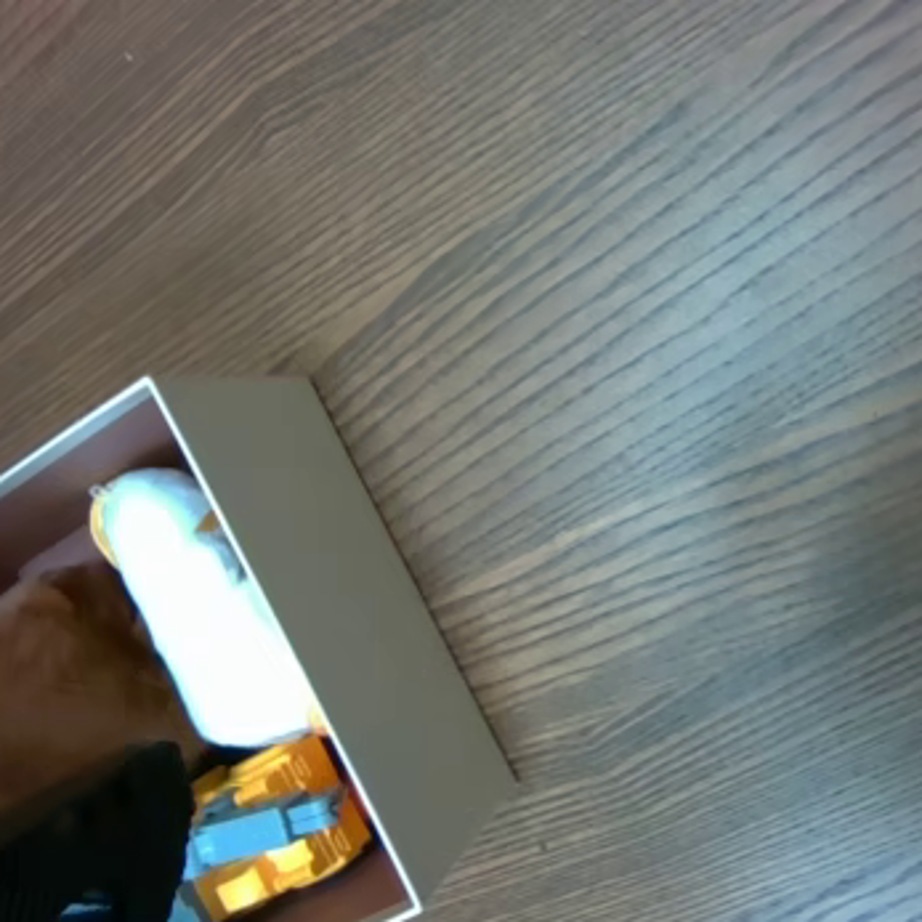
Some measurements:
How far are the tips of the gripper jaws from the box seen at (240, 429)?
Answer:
0.247 m
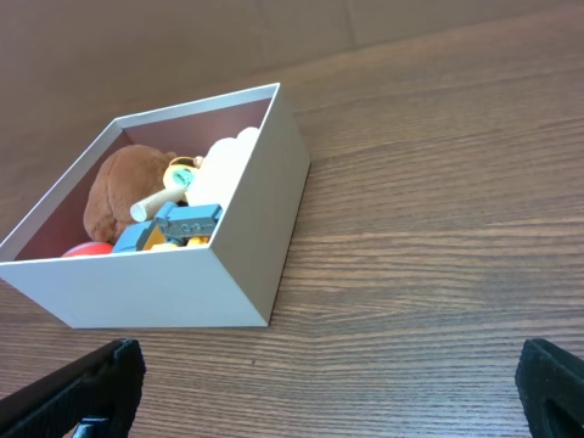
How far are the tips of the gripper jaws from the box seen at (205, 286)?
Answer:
0.177 m
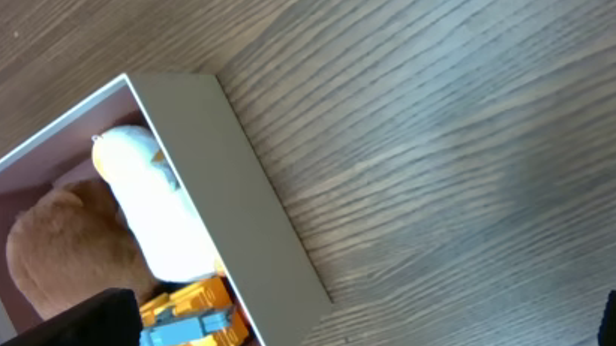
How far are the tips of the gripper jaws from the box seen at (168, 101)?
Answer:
0.242 m
